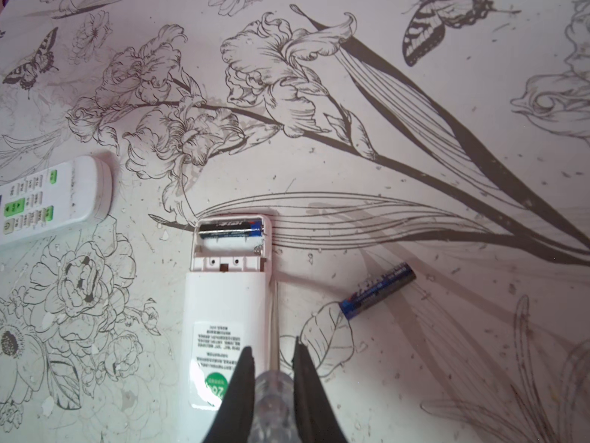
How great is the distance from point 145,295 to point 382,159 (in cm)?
18.5

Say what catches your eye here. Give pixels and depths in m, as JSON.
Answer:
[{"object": "white remote control", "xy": [227, 309], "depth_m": 0.145}]

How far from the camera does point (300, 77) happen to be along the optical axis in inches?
7.41

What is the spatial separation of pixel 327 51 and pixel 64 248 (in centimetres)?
26.2

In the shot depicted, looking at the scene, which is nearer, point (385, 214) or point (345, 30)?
point (385, 214)

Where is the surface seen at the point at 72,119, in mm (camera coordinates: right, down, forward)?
(-222, -95, 232)

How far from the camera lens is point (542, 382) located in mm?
128

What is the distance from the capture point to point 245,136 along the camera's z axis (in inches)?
7.37

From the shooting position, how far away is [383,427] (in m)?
0.135

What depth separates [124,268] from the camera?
18.4cm

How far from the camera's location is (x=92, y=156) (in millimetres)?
216

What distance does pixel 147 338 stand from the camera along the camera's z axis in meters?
0.169

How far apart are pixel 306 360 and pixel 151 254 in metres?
0.151

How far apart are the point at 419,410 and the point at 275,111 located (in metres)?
0.188

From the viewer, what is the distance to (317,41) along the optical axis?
19.2 centimetres

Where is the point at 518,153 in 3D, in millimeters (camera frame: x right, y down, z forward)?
(121, -35, 150)

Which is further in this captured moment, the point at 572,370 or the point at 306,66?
the point at 306,66
